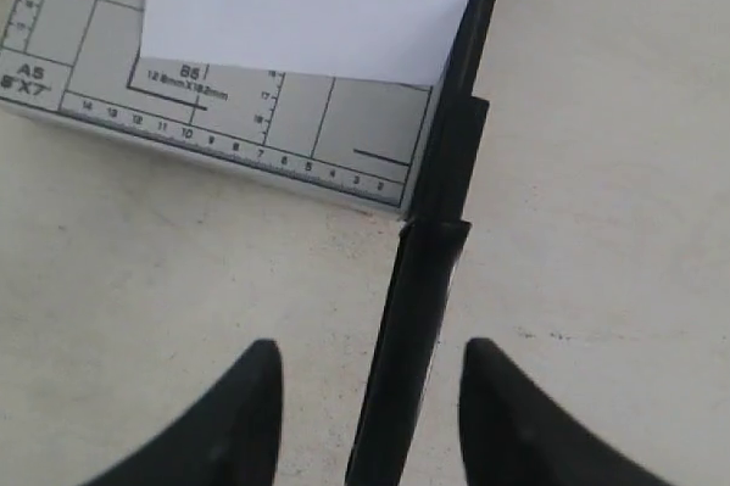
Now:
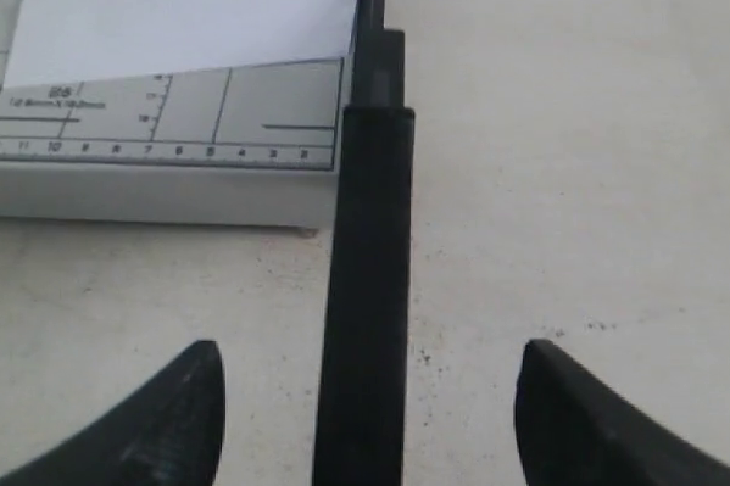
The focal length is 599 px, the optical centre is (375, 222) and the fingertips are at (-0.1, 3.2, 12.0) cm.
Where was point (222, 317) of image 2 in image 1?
[295, 267]
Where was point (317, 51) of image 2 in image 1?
[410, 77]
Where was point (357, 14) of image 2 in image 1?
[454, 48]
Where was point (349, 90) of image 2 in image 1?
[427, 133]
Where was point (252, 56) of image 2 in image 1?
[354, 67]
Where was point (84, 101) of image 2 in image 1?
[210, 88]
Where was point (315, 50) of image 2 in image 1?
[408, 76]
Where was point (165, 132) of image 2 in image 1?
[274, 137]
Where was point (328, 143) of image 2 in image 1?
[401, 179]
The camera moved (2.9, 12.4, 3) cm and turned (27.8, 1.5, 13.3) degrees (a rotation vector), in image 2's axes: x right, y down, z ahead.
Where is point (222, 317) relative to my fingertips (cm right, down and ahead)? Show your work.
In image 1: (295, 267)
Lens distortion: small
Without the rotation = (295, 267) rotated by (-27.8, -1.5, -13.3) degrees = (316, 620)
Disparity in y = 620 − 317 = 303 px
Pixels from centre = 620 − 222 = 398 px
Depth = (focal length × move down − pixels from centre × move ahead) / disparity = (599 × 12.4 − 398 × 3) / 303 = (7427.6 − 1194) / 303 = 6233.6 / 303 = 20.6 cm
Right of the camera = (x − centre x) × depth / focal length = (222 − 375) × 20.6 / 599 = -5.3 cm
Down from the camera = (y − centre y) × depth / focal length = (317 − 222) × 20.6 / 599 = 3.3 cm
Offset = (right, down, depth) − fingertips = (-5.3, 3.3, 20.6) − (-0.1, 3.2, 12.0) = (-5.2, 0.1, 8.6) cm
Would the fingertips close on that exact spot? no
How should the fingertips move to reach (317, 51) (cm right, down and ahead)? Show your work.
In image 1: (410, 77)
Lens distortion: small
Without the rotation = (410, 77) rotated by (-27.8, -1.5, -13.3) degrees = (394, 368)
Disparity in y = 368 − 51 = 317 px
Pixels from centre = 368 − 222 = 146 px
Depth = (focal length × move down − pixels from centre × move ahead) / disparity = (599 × 12.4 − 146 × 3) / 317 = (7427.6 − 438) / 317 = 6989.6 / 317 = 22.0 cm
Right of the camera = (x − centre x) × depth / focal length = (317 − 375) × 22.0 / 599 = -2.1 cm
Down from the camera = (y − centre y) × depth / focal length = (51 − 222) × 22.0 / 599 = -6.3 cm
Offset = (right, down, depth) − fingertips = (-2.1, -6.3, 22.0) − (-0.1, 3.2, 12.0) = (-2.0, -9.5, 10.0) cm
Would the fingertips close on that exact spot? no
